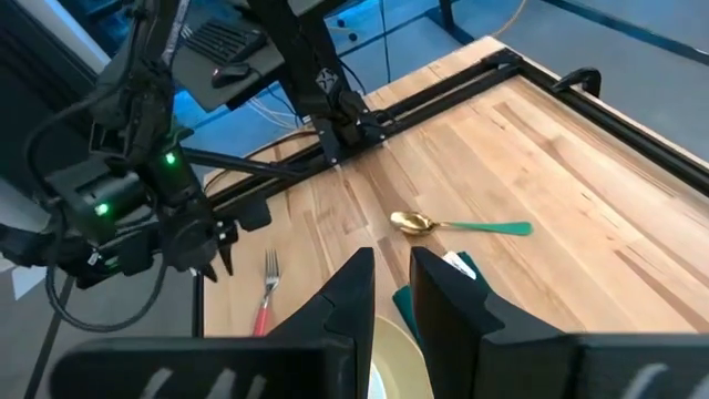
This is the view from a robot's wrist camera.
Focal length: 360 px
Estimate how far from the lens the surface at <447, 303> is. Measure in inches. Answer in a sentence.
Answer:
In camera coordinates, the surface at <447, 303> has a depth of 2.9 inches.
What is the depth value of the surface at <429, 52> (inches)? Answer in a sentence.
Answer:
Looking through the camera, the surface at <429, 52> is about 105.0 inches away.
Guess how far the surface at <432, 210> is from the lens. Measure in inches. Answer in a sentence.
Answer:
The z-distance from the camera to the surface at <432, 210> is 23.3 inches.
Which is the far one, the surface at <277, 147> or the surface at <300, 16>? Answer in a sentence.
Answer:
Between the surface at <300, 16> and the surface at <277, 147>, the one that lies farther from the camera is the surface at <300, 16>.
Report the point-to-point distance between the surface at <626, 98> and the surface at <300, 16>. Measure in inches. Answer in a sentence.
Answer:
The distance separating the surface at <626, 98> and the surface at <300, 16> is roughly 66.6 inches.
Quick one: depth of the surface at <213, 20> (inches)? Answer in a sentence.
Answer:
The camera is separated from the surface at <213, 20> by 53.6 inches.
